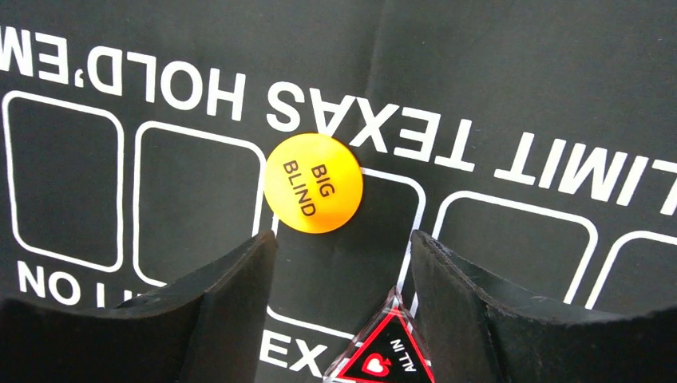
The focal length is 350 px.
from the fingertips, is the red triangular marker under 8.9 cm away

Yes

